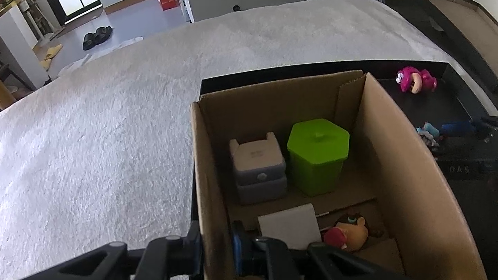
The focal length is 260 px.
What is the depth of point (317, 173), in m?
0.187
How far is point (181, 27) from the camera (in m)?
0.485
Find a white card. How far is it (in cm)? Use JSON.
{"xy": [289, 227], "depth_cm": 17.7}
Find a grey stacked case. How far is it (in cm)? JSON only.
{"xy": [257, 171], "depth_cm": 19.2}
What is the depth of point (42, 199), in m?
0.290
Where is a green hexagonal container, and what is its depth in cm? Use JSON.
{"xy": [318, 154], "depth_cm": 18.3}
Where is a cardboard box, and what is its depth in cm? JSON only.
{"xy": [405, 156], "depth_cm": 14.3}
